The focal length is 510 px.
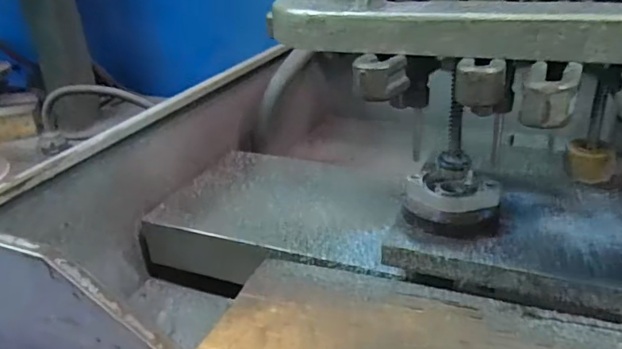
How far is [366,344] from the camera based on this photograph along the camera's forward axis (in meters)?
0.470

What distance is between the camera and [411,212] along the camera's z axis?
56.8 centimetres

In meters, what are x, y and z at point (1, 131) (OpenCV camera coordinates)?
(-0.881, -0.123, 1.445)

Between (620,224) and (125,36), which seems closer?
(620,224)

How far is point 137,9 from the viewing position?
1757 mm

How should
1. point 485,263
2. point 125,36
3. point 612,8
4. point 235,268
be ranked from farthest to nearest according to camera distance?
point 125,36
point 235,268
point 485,263
point 612,8

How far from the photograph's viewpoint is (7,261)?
0.444m

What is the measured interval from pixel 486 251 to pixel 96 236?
0.505m

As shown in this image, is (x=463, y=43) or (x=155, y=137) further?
(x=155, y=137)

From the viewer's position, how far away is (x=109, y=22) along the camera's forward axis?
1764 mm

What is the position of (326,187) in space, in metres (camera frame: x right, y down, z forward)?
(0.024, 0.020, 0.783)

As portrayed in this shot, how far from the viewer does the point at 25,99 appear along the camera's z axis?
169.2cm

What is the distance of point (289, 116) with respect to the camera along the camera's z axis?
114.4cm

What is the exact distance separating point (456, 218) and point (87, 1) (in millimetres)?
1599

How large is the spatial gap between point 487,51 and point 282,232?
394mm

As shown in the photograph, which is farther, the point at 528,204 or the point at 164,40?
the point at 164,40

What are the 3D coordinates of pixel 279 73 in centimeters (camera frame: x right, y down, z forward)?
(-6.0, -19.5, 97.6)

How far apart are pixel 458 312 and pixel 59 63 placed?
1355mm

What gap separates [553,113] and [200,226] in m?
0.504

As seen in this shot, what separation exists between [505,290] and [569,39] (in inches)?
10.55

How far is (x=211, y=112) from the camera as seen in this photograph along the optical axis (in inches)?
35.01

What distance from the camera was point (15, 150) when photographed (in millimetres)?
1352

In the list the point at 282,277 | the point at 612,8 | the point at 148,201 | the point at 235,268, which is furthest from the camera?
the point at 148,201
